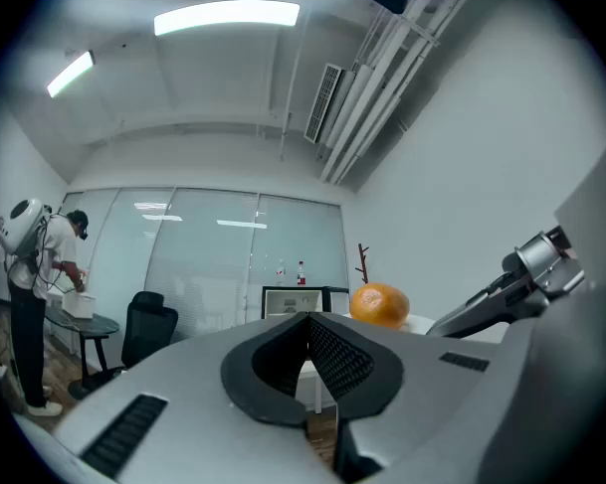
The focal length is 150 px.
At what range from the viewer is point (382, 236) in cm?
148.1

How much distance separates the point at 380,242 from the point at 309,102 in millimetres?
2020

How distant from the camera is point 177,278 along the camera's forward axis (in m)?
1.195

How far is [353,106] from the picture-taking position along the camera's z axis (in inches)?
44.47

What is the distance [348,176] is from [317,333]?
246.2 centimetres

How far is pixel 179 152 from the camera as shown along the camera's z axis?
167.6 cm

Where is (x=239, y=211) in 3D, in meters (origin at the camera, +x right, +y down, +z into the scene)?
(-0.715, -0.345, 1.594)

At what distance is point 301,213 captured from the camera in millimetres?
1767

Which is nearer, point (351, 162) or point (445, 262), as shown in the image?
point (445, 262)

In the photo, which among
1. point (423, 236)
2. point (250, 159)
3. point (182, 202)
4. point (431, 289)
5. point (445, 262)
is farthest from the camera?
point (250, 159)

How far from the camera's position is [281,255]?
152.3 centimetres

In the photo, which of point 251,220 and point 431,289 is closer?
point 431,289

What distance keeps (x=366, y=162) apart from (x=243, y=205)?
1718mm

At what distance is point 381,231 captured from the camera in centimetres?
150.3

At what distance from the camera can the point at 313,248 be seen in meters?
1.636

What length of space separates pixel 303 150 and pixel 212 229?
70.29 inches

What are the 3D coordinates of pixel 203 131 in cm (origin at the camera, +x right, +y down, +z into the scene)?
(-167.7, -183.9, 189.9)

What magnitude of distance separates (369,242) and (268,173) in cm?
156.3

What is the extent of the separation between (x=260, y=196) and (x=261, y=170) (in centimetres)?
42.7

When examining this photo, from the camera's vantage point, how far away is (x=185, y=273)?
4.039ft

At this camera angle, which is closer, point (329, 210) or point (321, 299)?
point (321, 299)

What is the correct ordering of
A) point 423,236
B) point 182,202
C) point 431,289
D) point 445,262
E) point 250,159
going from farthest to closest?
point 250,159 > point 182,202 > point 423,236 > point 431,289 > point 445,262

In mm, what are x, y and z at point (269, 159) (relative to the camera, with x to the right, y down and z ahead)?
(-486, -1177, 1949)
